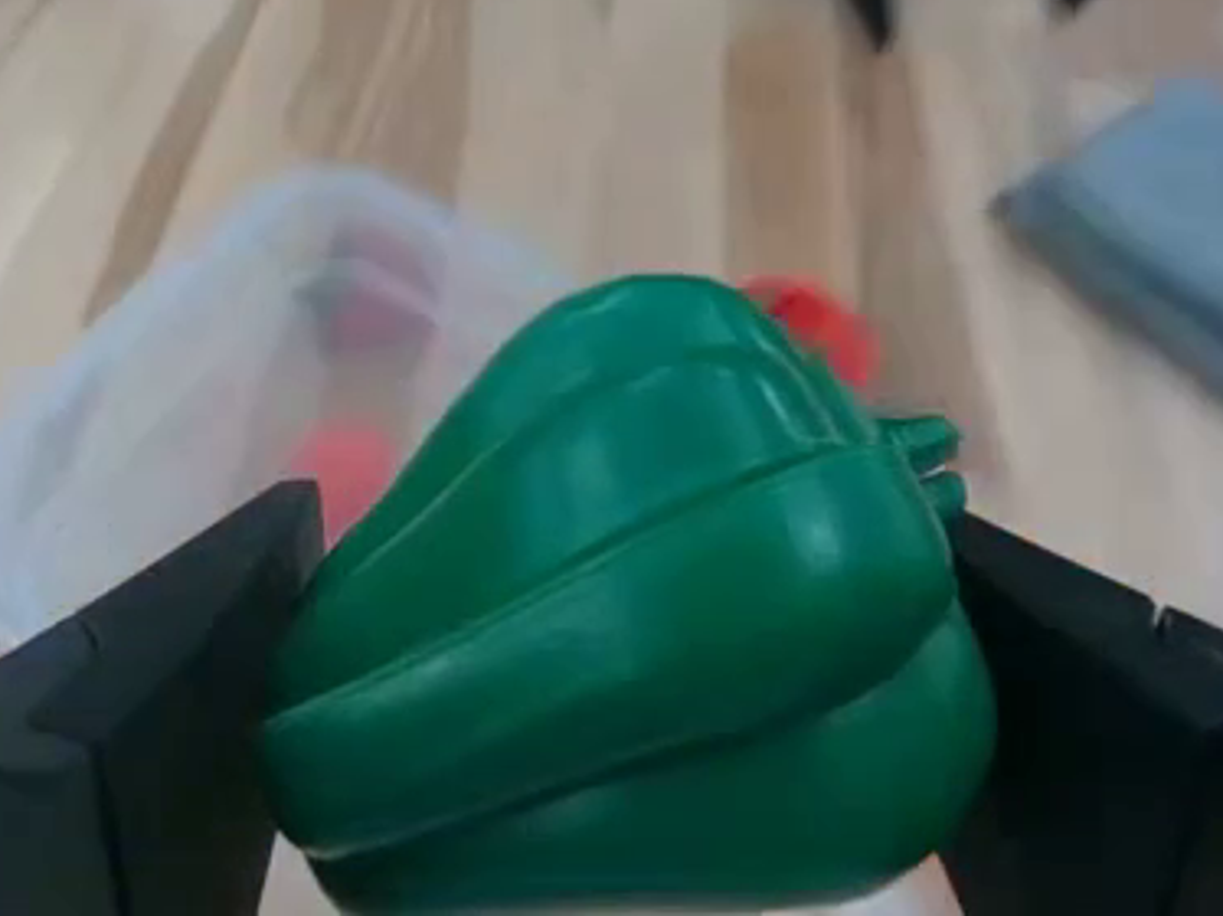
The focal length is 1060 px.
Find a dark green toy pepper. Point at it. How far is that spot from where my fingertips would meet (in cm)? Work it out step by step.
Where the fingertips would meet: pixel (580, 516), depth ≈ 10.9 cm
Dark green toy pepper: pixel (629, 688), depth ≈ 6.9 cm
Ahead = object depth − fingertip depth = 6.9 − 10.9 = -4.0 cm
Right of the fingertips ≈ -0.1 cm
Down from the fingertips ≈ 0.4 cm
Straight-line distance = √(ahead² + right² + down²) = √((-4.0)² + (-0.1)² + 0.4²) = 4.0 cm
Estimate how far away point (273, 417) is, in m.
0.300
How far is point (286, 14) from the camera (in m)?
0.406
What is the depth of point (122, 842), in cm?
6.2
